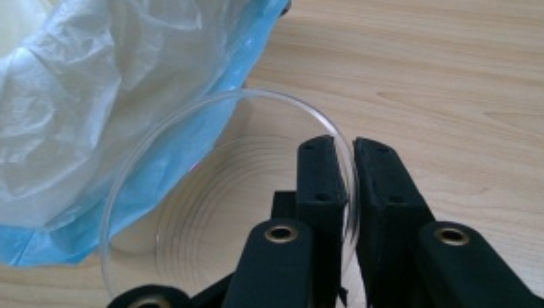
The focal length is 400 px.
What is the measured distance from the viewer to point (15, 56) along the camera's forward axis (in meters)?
0.131

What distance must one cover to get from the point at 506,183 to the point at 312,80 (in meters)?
0.154

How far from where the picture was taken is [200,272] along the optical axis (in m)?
0.232

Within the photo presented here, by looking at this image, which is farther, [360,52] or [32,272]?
[360,52]

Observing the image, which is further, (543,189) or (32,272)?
(32,272)

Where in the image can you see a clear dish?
(233,190)

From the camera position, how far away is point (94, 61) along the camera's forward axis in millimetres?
139

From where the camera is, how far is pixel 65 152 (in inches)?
5.53

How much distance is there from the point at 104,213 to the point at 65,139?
3.3 centimetres

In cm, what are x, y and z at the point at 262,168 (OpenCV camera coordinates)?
(-0.5, 1.0, 26.7)

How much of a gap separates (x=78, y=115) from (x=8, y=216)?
0.139ft

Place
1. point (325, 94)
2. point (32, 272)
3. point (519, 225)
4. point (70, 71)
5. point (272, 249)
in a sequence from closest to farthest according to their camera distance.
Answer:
point (272, 249)
point (70, 71)
point (519, 225)
point (32, 272)
point (325, 94)

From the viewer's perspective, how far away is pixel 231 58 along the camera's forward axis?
0.214 metres

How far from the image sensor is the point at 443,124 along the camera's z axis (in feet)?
0.861

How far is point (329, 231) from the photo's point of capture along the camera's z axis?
0.079 meters

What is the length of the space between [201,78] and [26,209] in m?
0.092

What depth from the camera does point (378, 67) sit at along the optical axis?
1.001ft

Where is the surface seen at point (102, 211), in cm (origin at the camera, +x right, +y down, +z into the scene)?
(-6.4, 2.2, 15.8)
